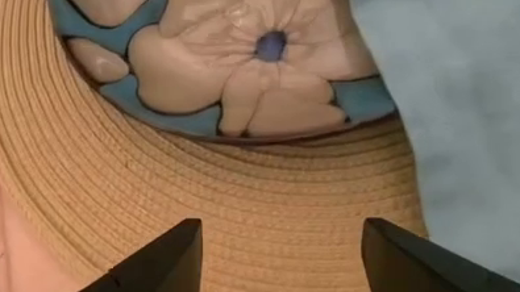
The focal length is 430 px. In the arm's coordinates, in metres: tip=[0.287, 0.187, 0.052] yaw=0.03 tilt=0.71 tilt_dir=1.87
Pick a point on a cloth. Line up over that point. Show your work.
Cloth: at (507, 7)
Where the gripper would land: (303, 255)
Error right in the image ≈ 0.086 m
Error up in the image ≈ 0.094 m
Image right, in the arm's axes = (cos(yaw), sin(yaw)) = (cos(0.03), sin(0.03)) = (1.000, 0.030)
Image up, in the arm's axes = (-sin(yaw), cos(yaw)) = (-0.030, 1.000)
Move = error right × image right + error up × image up = 0.086 × (1.000, 0.030) + 0.094 × (-0.030, 1.000) = (0.083, 0.097) m
New position = tip + move = (0.287, 0.187) + (0.083, 0.097) = (0.370, 0.284) m
Length of the move = √(0.083² + 0.097²) = 0.128 m
Lined up before the move (within 0.02 m)? 0.128 ≥ 0.02, so no
